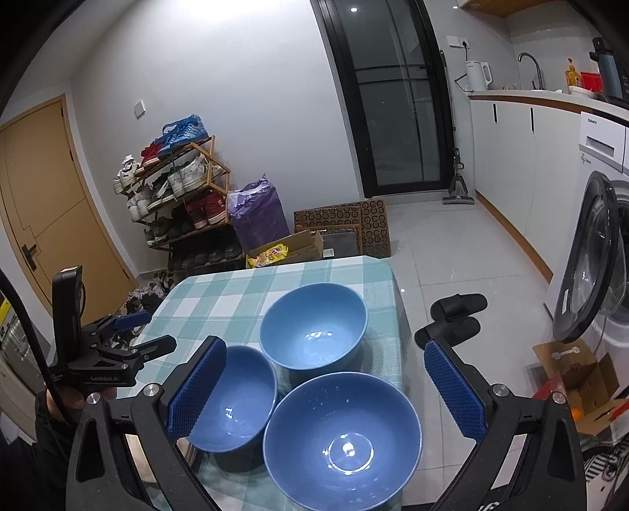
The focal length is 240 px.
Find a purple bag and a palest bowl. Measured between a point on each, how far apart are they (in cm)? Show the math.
Purple bag: at (256, 213), depth ~ 102.4 cm
Palest bowl: at (313, 329), depth ~ 43.2 cm
Difference in the image plane ~ 46.2 cm
Depth difference = 102.4 - 43.2 = 59.2 cm
Distance = sqrt(difference in the image plane**2 + depth difference**2) = sqrt(46.2**2 + 59.2**2) = 75.1 cm
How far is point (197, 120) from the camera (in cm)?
92.0
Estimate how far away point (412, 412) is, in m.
0.21
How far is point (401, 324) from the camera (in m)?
0.45
